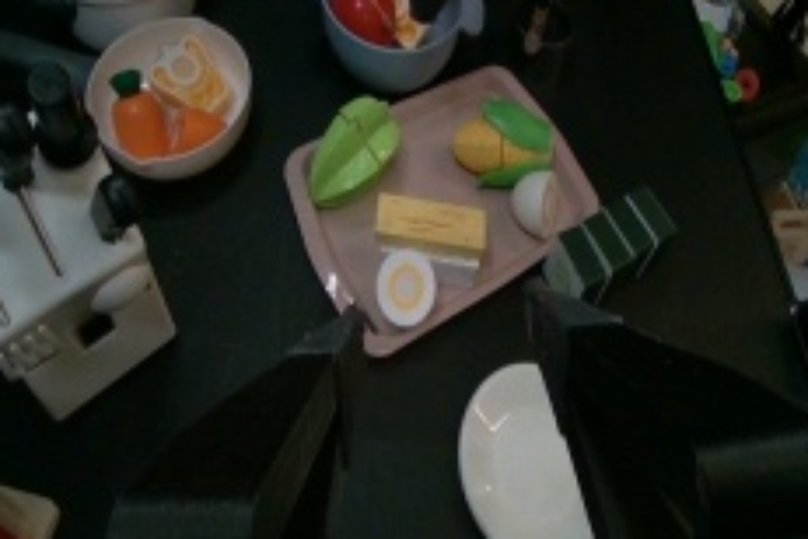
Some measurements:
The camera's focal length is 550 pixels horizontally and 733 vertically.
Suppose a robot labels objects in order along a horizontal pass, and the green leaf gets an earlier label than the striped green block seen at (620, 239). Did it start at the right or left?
left
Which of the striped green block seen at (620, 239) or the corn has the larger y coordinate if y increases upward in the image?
the corn
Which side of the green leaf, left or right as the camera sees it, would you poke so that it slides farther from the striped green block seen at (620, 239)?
right
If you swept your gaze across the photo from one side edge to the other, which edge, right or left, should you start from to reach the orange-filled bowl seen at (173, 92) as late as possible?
right
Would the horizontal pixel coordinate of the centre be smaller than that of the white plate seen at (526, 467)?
yes
